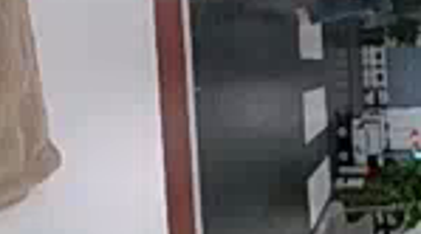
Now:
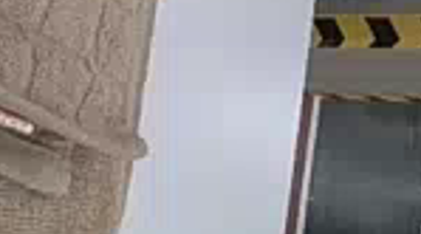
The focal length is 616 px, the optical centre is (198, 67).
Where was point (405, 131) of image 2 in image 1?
out of view
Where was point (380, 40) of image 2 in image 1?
out of view
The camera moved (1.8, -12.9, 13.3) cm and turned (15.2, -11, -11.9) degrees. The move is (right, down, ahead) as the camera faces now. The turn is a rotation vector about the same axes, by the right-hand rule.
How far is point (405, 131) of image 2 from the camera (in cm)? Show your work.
Match in image 1: out of view, so can't triangulate
Estimated depth ≈ 528.6 cm
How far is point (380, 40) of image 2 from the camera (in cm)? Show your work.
Match in image 1: out of view, so can't triangulate
Estimated depth ≈ 211.1 cm
